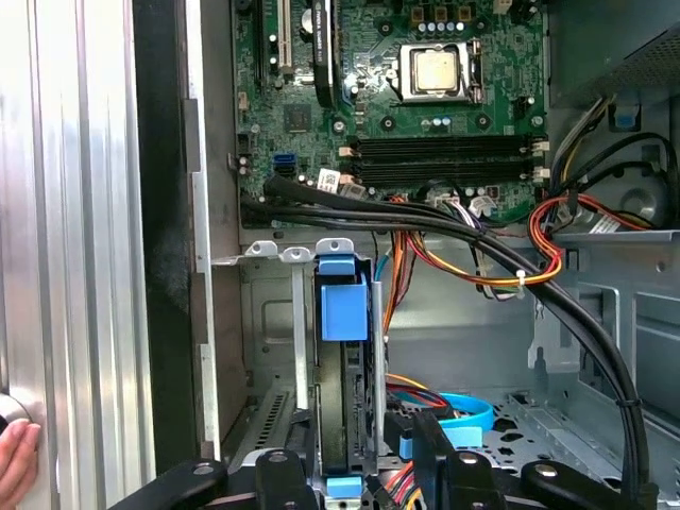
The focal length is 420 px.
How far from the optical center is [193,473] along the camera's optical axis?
0.100 m

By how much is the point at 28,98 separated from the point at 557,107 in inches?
17.37

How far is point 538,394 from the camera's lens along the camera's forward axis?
35.1cm

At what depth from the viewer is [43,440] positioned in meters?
0.359

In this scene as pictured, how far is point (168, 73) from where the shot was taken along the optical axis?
17.5 cm

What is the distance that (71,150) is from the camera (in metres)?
0.351

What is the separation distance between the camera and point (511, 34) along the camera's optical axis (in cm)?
33.0

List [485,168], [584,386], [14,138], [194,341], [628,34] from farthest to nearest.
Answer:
1. [14,138]
2. [485,168]
3. [584,386]
4. [628,34]
5. [194,341]

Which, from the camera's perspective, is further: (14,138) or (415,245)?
(14,138)

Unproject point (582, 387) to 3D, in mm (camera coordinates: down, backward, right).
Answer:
(90, -294, 172)

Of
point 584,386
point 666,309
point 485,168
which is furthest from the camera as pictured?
point 485,168

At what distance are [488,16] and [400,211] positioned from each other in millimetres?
189

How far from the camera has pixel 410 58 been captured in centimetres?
32.6

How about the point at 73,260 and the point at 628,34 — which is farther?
the point at 73,260

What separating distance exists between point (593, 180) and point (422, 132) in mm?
146

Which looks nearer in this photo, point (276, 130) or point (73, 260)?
point (276, 130)

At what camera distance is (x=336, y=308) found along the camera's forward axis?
196 mm

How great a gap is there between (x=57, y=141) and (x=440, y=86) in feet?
1.048

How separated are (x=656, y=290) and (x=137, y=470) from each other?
1.336ft

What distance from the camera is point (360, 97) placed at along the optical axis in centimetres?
33.1

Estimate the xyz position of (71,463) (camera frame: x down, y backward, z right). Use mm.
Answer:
(178, -362, -234)

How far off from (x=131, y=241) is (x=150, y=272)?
20.0 cm

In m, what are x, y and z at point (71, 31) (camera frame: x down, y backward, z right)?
(-0.191, -0.348, -0.225)
